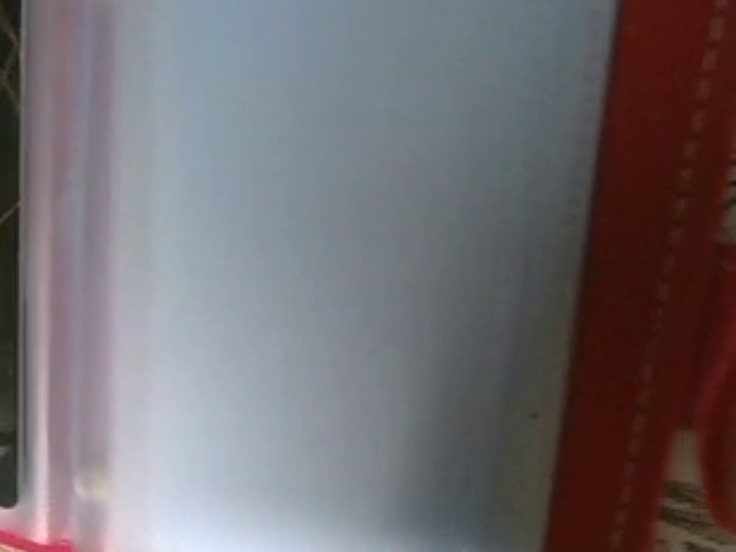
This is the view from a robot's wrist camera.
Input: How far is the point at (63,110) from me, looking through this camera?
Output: 12.9 cm
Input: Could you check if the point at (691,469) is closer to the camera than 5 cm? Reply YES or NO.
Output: NO
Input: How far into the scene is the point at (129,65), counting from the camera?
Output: 12.5 cm
